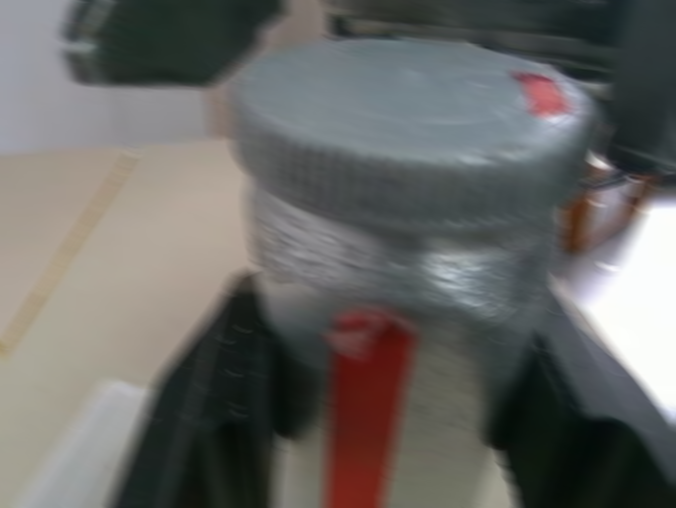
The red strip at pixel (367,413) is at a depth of 6.6 cm.
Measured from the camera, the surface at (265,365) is 6.8 cm away.
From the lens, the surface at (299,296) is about 6.1 cm away.
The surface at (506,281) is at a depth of 5.8 cm.
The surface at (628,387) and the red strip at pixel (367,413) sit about 3.3 cm from each other.
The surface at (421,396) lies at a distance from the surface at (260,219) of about 3.0 cm.
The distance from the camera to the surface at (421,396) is 6.3 cm.
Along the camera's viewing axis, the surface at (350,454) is 7.1 cm out.
